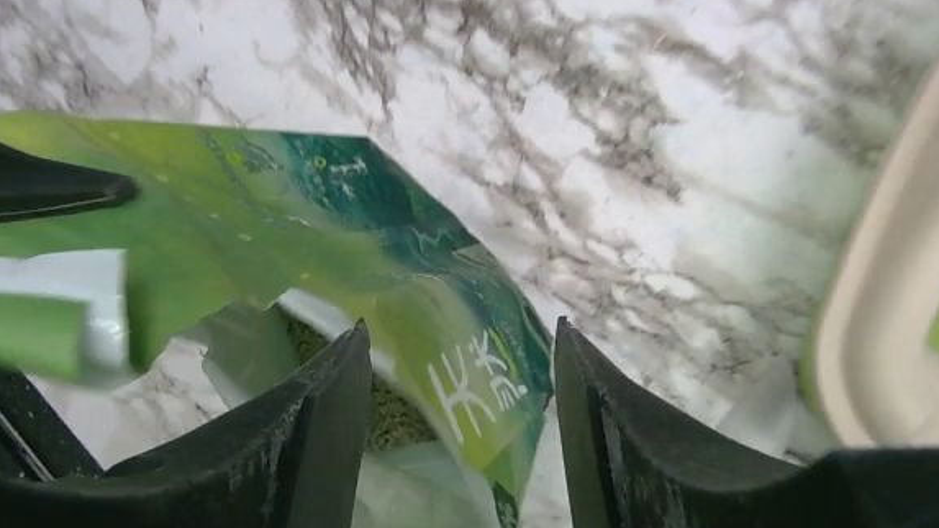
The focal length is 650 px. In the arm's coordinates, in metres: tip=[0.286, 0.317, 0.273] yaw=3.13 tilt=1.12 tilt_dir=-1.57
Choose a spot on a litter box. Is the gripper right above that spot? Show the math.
Litter box: pixel (903, 359)
Where the gripper would land: (471, 365)
Gap right in the picture ≈ 0.198 m
Gap up in the picture ≈ 0.009 m
Picture right, in the arm's axes = (cos(yaw), sin(yaw)) = (cos(3.13), sin(3.13)) = (-1.000, 0.012)
Picture up, in the arm's axes = (-sin(yaw), cos(yaw)) = (-0.012, -1.000)
Move = gap right × picture right + gap up × picture up = 0.198 × (-1.000, 0.012) + 0.009 × (-0.012, -1.000) = (-0.198, -0.007) m
Goal = tip + move = (0.286, 0.317) + (-0.198, -0.007) = (0.088, 0.310) m
Distance to move = √((-0.198)² + (-0.007)²) = 0.198 m
Lined up (within 0.02 m)? 0.198 ≥ 0.02, so no
